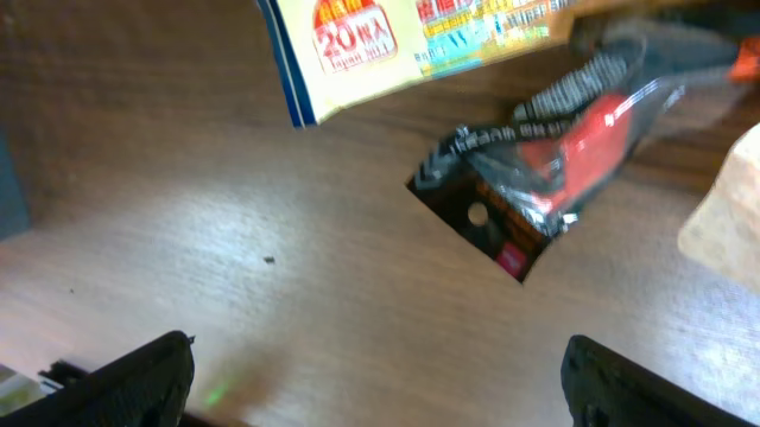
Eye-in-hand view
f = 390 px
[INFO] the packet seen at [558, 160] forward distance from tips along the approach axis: 72 mm
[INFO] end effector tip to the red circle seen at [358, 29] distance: 136 mm
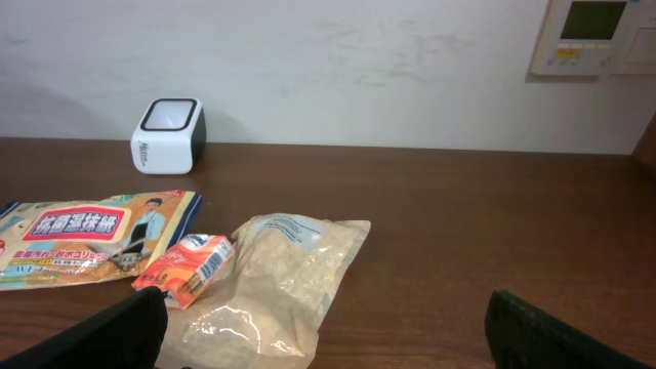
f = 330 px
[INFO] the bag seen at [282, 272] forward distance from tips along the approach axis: 173 mm
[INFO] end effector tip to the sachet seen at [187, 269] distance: 222 mm
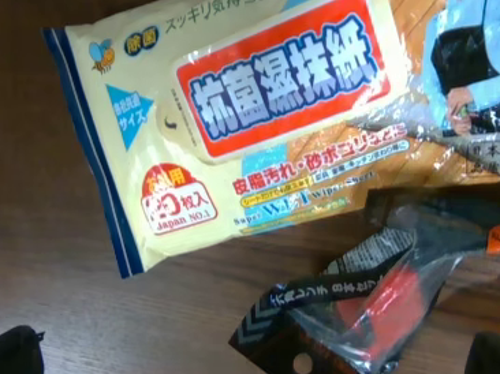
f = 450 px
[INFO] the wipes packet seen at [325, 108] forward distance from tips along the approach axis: 111 mm
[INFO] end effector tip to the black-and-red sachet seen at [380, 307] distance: 100 mm
